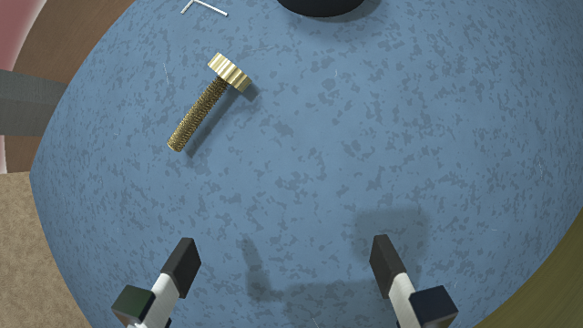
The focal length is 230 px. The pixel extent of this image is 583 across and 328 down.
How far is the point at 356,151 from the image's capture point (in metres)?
0.178

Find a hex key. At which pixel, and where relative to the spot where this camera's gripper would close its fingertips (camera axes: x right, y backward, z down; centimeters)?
[205,5], offset (-8.8, -6.6, -22.3)

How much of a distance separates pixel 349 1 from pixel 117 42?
11.76 inches

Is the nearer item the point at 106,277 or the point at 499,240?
the point at 499,240

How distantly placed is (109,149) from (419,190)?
13.48 inches

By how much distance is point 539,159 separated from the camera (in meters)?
0.144

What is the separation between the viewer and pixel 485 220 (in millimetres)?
160

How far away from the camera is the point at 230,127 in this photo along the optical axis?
192 millimetres

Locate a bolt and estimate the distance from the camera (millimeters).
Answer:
(209, 99), 169 millimeters

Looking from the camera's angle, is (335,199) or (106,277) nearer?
(335,199)

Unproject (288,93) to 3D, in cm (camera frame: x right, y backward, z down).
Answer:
(-0.3, -18.4, -5.9)

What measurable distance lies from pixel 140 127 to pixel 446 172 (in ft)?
1.016

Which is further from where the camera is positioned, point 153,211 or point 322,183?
point 153,211

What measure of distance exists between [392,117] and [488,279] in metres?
0.216

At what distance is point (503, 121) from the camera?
0.153 metres

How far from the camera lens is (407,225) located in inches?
6.82

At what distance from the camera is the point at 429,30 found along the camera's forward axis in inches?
6.35

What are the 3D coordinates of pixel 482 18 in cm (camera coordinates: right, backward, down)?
(21.3, -14.8, -16.2)

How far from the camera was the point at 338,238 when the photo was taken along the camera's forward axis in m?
0.182
